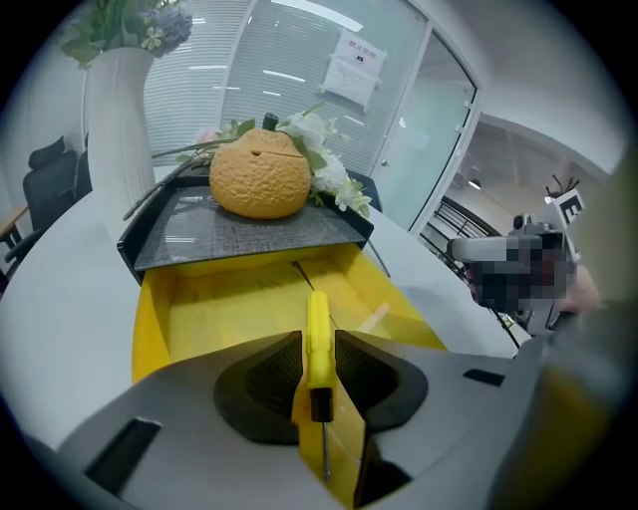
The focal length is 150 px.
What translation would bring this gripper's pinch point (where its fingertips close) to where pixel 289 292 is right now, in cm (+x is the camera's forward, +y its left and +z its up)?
(3.7, 3.6, 1.8)

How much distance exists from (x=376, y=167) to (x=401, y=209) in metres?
0.862

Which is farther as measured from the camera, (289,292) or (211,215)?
(289,292)

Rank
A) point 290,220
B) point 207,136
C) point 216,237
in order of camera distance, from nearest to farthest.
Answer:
point 216,237 → point 290,220 → point 207,136

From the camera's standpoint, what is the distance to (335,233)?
14.7 centimetres

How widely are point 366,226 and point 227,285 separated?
0.151 meters

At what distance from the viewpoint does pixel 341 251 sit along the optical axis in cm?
18.3

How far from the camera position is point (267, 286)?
0.144 meters

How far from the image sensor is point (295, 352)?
0.084 meters

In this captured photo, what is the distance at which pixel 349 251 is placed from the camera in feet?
0.568

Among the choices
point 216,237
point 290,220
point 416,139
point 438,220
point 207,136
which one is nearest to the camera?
point 216,237

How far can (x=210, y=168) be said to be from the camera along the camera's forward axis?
0.328 feet

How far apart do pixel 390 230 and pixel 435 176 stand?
5.375 ft

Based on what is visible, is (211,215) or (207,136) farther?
(207,136)

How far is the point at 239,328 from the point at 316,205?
0.525 ft

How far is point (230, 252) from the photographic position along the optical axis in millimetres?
92

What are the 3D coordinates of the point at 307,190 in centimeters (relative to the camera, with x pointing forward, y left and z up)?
(13.7, 1.0, 6.3)

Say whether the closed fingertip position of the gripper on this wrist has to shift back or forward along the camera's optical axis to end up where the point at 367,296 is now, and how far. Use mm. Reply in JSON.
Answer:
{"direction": "forward", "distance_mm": 48}

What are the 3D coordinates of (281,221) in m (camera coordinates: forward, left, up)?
(0.137, 0.034, 0.033)

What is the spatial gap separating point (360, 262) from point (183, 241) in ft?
0.532

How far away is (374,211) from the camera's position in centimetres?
48.5

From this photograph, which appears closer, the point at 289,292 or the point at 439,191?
the point at 289,292

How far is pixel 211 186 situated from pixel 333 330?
0.166 m

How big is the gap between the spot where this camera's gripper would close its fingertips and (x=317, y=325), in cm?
0.8

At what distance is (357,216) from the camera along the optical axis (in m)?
0.161

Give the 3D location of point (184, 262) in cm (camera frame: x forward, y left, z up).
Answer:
(7.5, 8.2, -0.4)

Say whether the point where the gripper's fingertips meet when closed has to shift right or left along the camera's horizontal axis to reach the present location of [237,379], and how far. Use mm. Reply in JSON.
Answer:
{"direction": "left", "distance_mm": 37}
